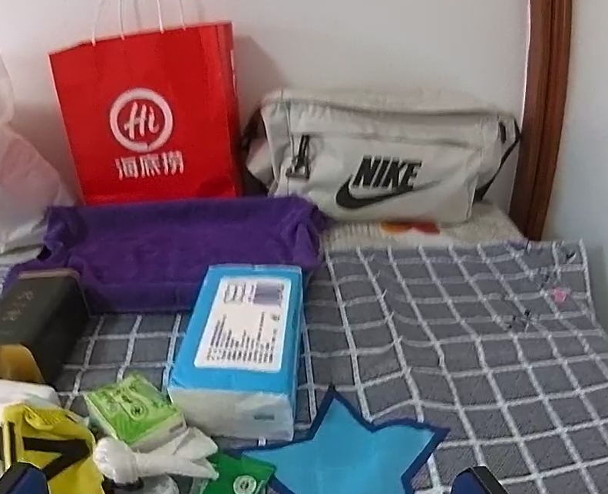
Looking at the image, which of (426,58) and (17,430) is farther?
(426,58)

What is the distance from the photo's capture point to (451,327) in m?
0.45

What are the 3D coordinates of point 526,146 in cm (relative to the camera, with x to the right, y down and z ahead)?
(38.8, -18.7, 75.4)

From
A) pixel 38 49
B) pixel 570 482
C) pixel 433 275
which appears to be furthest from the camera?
pixel 38 49

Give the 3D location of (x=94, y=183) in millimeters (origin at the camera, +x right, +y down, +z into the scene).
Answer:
(-296, -100, 628)

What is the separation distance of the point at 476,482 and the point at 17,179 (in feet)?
2.10

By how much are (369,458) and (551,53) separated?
685 millimetres

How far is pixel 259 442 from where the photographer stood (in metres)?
0.34

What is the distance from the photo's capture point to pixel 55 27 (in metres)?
0.61

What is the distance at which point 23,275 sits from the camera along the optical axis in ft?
1.43

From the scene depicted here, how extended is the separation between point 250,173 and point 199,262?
0.599ft

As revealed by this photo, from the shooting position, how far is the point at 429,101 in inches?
24.53

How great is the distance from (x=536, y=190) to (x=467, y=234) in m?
0.23

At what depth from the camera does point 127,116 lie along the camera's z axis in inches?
22.89

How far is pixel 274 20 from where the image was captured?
2.146ft

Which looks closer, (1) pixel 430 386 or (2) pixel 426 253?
(1) pixel 430 386

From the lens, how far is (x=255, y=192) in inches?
27.26

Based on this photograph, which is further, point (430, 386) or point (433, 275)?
point (433, 275)

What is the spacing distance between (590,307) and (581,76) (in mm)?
355

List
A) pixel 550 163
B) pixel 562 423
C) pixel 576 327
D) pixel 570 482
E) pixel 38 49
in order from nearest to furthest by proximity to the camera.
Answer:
1. pixel 570 482
2. pixel 562 423
3. pixel 576 327
4. pixel 38 49
5. pixel 550 163

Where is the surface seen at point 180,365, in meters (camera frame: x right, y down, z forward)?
(-0.090, 0.086, 0.332)

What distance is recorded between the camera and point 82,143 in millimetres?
596

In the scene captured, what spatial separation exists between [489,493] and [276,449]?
0.27 metres
